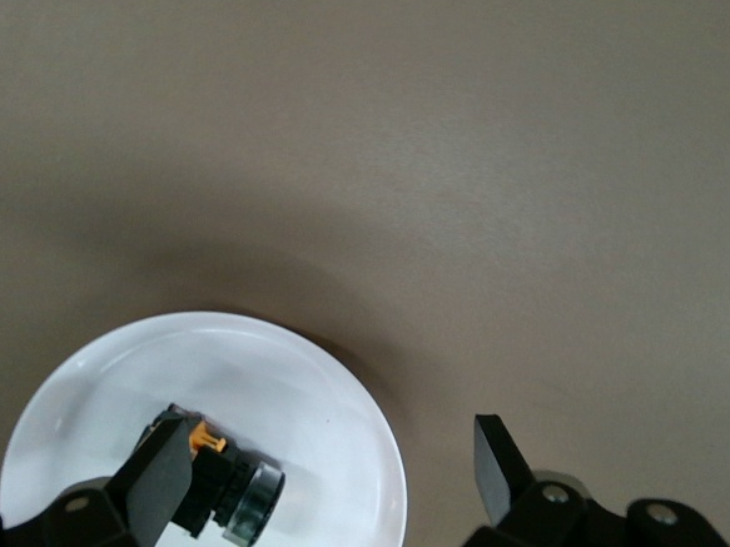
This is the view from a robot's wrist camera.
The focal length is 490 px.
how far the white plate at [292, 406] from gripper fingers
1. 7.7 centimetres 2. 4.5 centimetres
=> 1
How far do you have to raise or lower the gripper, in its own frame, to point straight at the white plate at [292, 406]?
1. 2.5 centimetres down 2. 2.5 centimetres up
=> 1
